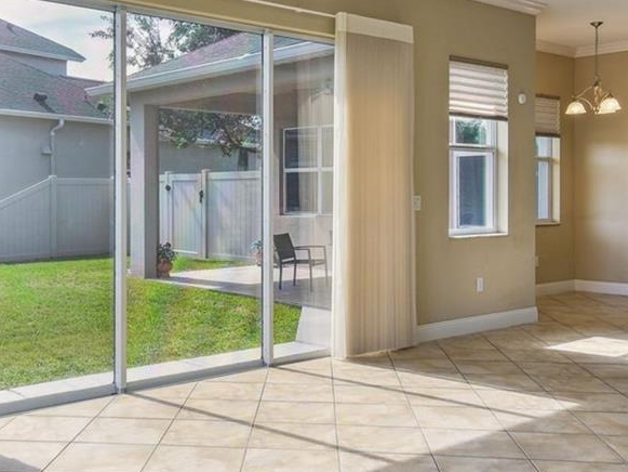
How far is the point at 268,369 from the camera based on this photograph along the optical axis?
201 inches

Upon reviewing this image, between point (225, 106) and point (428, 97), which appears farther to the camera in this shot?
point (428, 97)

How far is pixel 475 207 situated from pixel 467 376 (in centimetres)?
209

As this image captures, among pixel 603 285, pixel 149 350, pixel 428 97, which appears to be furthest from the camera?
pixel 603 285

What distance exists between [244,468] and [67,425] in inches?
42.1

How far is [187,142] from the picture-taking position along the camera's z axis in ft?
15.5

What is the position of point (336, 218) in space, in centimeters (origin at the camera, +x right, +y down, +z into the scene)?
(12, -13, 539)

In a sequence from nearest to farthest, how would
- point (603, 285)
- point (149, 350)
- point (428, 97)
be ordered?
point (149, 350) < point (428, 97) < point (603, 285)

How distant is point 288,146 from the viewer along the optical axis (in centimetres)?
525

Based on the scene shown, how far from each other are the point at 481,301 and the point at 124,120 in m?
3.71

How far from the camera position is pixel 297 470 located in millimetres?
3272

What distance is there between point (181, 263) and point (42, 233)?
99 cm

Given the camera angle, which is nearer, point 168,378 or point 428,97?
point 168,378

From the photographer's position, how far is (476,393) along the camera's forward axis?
15.2 feet

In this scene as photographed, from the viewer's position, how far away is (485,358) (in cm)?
560

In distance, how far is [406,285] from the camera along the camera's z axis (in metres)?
5.79

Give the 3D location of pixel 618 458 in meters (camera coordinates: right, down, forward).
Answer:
(1.33, 0.99, 3.61)

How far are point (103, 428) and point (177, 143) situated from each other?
185 cm

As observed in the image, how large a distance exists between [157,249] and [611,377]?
9.92 feet

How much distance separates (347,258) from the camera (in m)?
5.37

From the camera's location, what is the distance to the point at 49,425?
3.72m

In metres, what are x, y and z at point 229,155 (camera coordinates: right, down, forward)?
(-0.59, -0.54, 4.98)
